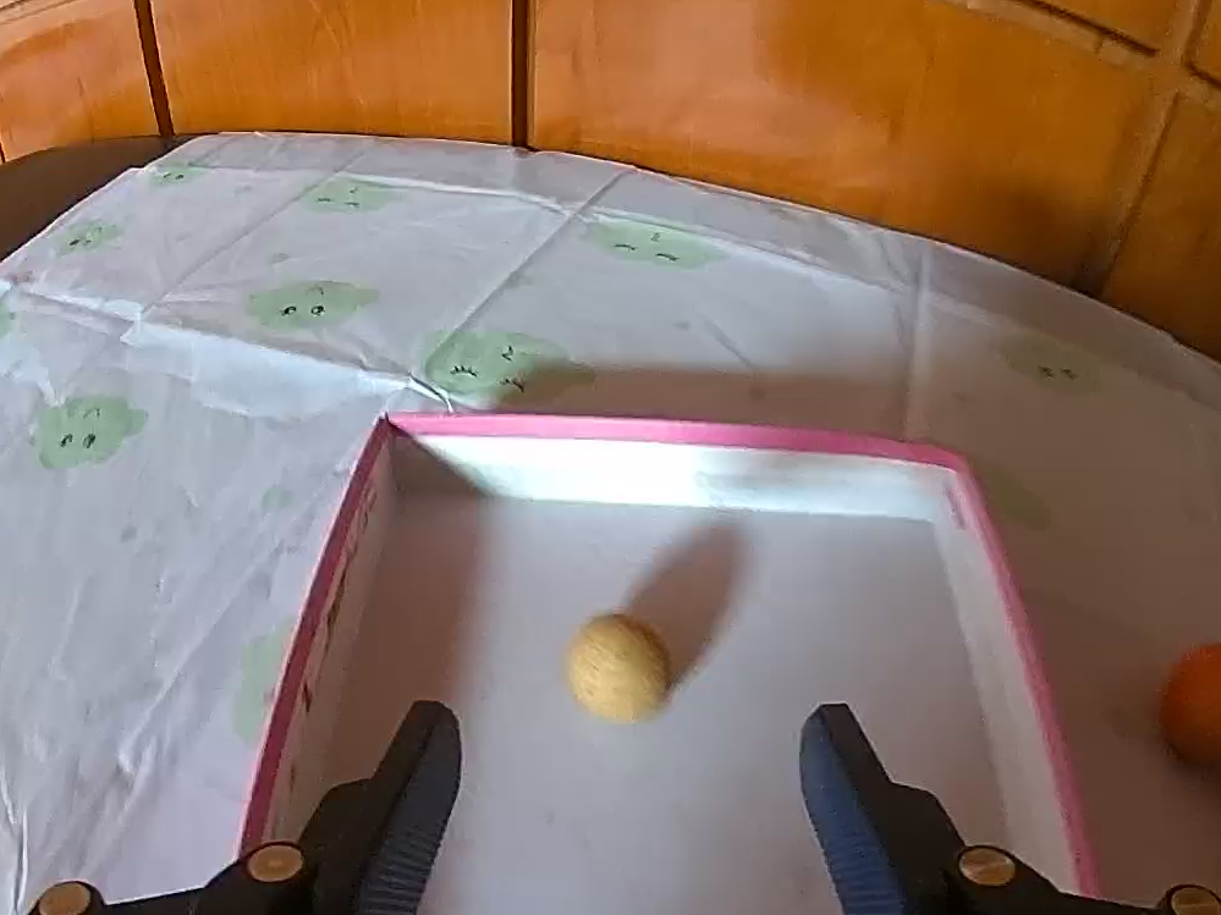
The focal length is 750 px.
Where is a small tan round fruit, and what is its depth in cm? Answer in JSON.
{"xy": [619, 670], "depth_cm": 17.7}
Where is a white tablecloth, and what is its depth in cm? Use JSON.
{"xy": [170, 352], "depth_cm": 29.0}
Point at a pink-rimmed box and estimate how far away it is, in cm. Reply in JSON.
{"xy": [671, 431], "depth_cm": 22.5}
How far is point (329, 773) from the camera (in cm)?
17.2
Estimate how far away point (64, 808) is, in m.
0.156
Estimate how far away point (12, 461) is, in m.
0.244
